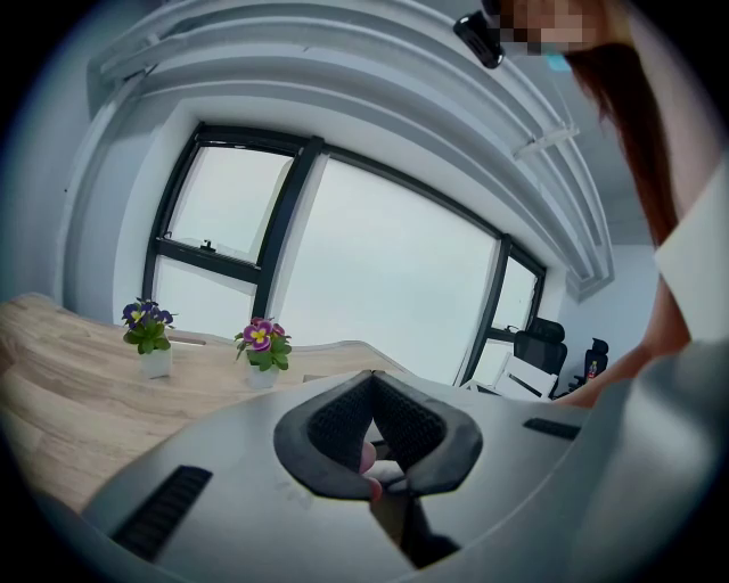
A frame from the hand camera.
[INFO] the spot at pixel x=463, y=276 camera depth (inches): 48.3
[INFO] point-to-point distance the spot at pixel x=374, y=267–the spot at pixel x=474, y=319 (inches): 38.9
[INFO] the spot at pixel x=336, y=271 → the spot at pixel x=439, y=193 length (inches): 35.0
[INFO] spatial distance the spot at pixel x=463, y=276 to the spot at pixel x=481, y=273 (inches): 8.4
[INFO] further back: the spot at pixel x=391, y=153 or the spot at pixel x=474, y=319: spot at pixel x=474, y=319
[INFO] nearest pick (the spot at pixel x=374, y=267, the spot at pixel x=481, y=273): spot at pixel x=374, y=267
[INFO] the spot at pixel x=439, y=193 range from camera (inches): 41.4
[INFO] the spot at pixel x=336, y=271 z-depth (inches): 39.9
